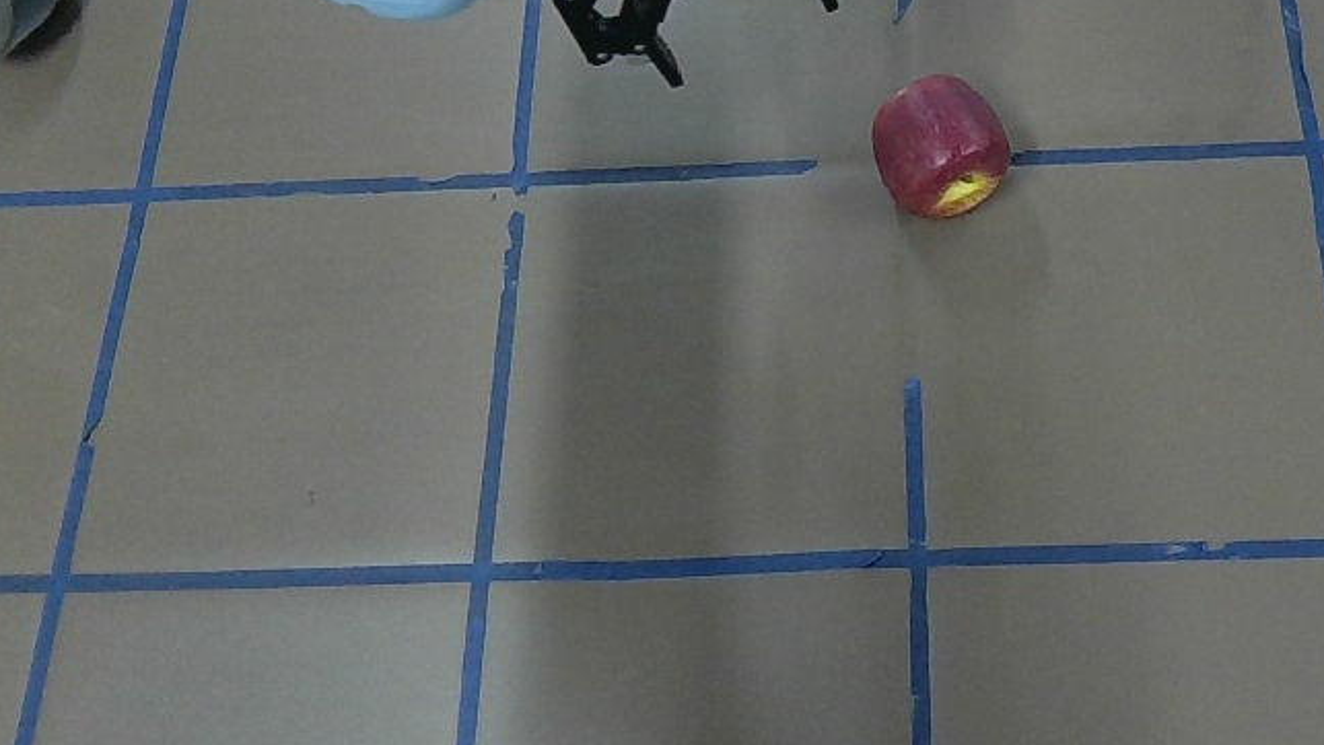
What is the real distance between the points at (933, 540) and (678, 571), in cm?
14.1
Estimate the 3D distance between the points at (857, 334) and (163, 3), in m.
0.523
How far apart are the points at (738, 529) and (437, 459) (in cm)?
18.2
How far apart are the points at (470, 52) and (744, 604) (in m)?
0.402
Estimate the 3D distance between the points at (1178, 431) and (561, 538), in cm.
34.9
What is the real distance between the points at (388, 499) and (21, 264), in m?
0.294
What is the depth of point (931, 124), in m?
0.816
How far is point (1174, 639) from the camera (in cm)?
76.4
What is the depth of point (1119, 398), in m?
0.817
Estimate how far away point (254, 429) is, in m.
0.835
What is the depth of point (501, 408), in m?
0.834
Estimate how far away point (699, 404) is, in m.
0.831
